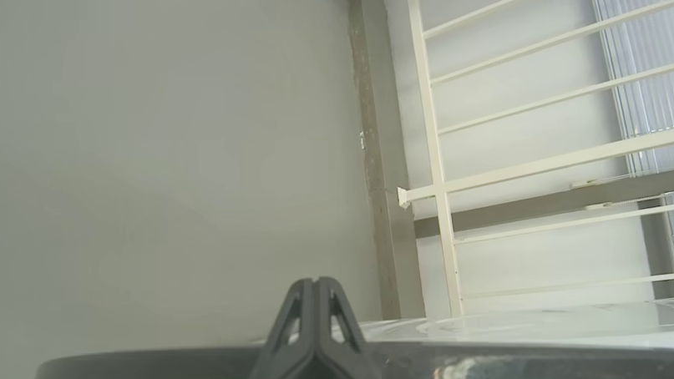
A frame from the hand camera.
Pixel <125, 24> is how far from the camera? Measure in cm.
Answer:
Around 65.0 centimeters.
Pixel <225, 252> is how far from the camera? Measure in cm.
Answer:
Around 72.5 centimeters.
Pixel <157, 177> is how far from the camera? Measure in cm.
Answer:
Around 63.7 centimeters.
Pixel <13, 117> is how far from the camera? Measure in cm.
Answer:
Around 48.5 centimeters.
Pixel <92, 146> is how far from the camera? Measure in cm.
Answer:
Around 55.9 centimeters.
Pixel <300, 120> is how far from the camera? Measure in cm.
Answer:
Around 102.0 centimeters.
